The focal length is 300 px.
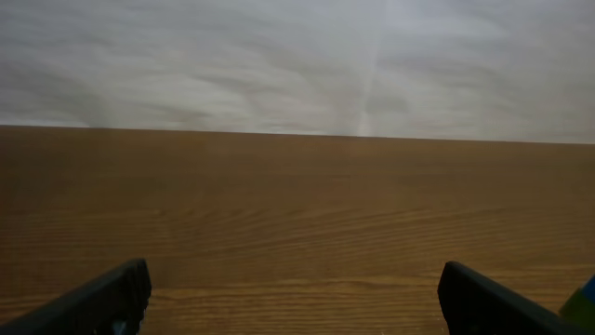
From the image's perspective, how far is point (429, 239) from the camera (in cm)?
39.2

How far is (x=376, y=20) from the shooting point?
55.8cm

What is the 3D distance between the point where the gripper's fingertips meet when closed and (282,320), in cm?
20.6

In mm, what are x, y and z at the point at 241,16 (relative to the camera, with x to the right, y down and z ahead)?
(-87, -266, 525)

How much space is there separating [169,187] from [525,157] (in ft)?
2.42

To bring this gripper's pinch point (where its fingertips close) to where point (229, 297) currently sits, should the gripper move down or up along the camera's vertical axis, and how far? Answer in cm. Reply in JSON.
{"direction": "down", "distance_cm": 8.9}

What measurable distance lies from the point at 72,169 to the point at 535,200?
0.75 meters

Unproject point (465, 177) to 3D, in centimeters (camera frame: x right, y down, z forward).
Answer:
(32.3, 1.7, 55.5)

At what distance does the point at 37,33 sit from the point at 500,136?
3.189ft

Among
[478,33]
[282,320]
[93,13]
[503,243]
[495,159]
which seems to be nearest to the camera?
[282,320]

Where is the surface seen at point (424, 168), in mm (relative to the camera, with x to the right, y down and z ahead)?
(254, 1, 570)

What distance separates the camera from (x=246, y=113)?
0.62 meters

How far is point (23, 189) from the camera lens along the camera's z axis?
0.40 metres

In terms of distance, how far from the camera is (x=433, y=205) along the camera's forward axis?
0.47 m

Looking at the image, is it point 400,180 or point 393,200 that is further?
point 400,180

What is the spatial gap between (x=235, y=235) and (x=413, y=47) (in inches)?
19.70

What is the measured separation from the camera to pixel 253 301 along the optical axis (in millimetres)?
289

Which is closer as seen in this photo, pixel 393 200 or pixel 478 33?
pixel 393 200

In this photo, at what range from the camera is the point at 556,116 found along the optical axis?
28.51 inches

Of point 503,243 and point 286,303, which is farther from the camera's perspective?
point 503,243

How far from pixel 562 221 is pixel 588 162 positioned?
345mm

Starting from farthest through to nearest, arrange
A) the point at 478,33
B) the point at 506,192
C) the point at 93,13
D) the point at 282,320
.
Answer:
the point at 478,33, the point at 506,192, the point at 93,13, the point at 282,320

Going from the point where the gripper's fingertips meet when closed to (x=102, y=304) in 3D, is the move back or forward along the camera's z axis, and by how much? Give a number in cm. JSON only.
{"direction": "back", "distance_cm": 2.0}

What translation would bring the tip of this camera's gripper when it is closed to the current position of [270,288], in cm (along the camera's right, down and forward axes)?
(-2.1, 8.6, 20.6)

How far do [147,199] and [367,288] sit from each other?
0.996ft

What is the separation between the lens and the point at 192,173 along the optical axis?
0.48 metres

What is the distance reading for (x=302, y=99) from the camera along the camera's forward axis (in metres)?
0.62
